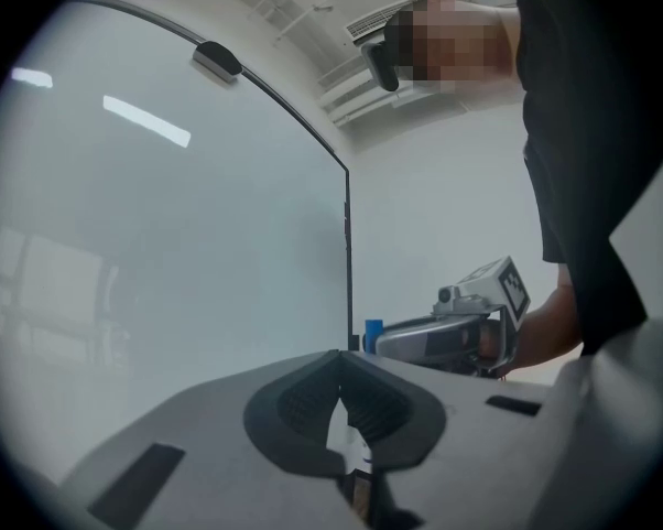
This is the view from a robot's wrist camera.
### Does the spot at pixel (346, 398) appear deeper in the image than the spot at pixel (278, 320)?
no

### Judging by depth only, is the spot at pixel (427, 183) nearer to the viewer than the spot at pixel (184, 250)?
no

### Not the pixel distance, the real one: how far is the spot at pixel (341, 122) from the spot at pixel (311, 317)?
around 1655 millimetres

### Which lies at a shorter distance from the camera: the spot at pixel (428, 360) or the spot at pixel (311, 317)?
the spot at pixel (428, 360)

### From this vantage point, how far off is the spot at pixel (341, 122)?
around 1228 millimetres

